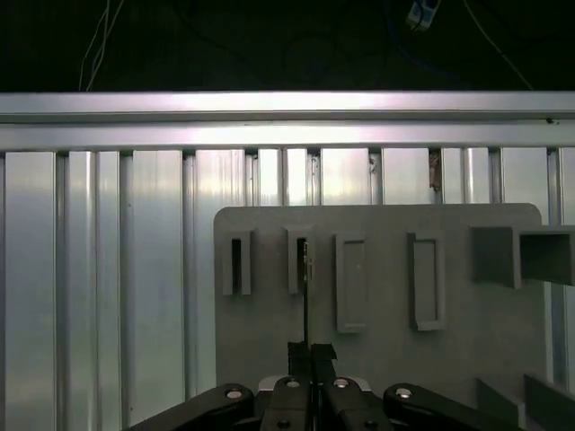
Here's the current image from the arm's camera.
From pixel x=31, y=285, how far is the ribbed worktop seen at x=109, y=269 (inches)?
1.9 inches

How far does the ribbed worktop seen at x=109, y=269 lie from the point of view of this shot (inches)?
8.8 inches

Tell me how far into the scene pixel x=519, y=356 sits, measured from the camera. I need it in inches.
8.7 inches

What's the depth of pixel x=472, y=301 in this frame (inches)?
8.7 inches

